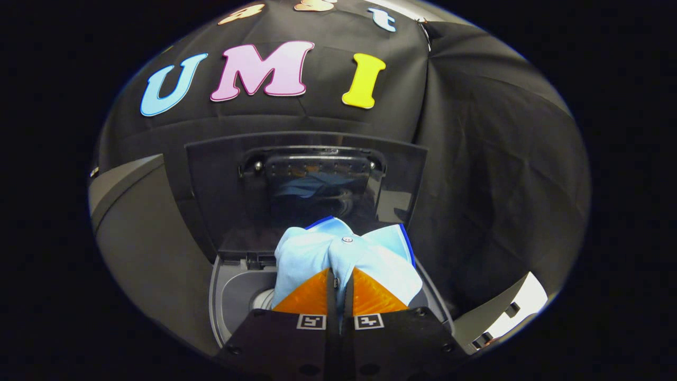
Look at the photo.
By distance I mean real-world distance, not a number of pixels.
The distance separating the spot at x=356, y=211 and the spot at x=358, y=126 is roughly 548mm.
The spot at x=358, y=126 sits 670mm from the camera.
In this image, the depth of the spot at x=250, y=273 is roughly 242mm.
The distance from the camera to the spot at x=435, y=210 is 750mm.
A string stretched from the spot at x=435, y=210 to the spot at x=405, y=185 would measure 607mm.
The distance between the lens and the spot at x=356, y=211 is 266mm.
